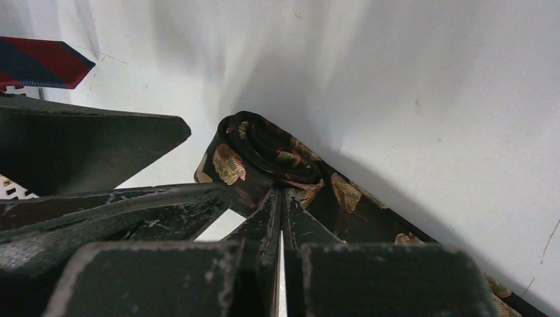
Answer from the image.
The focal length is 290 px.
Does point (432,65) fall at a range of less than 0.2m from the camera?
Yes.
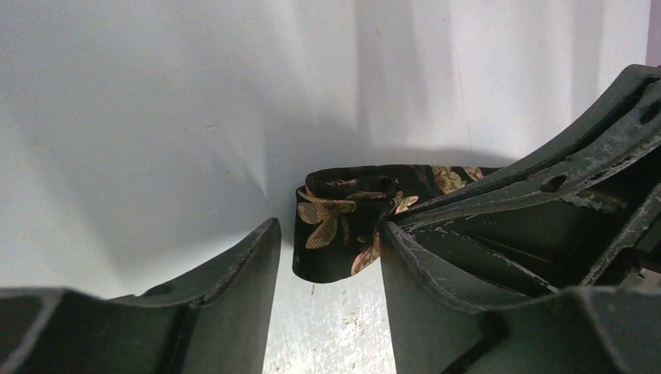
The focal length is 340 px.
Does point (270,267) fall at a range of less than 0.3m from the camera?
Yes.
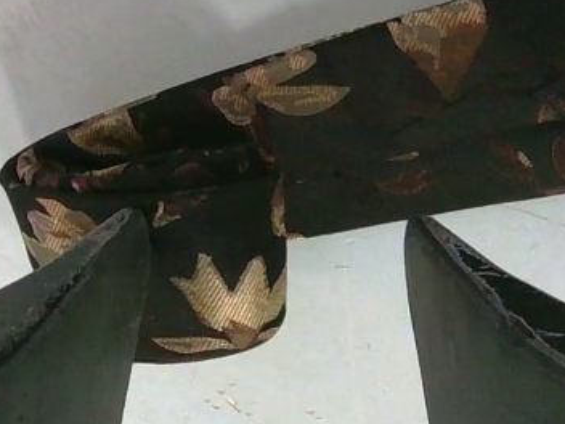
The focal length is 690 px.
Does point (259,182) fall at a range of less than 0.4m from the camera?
Yes.
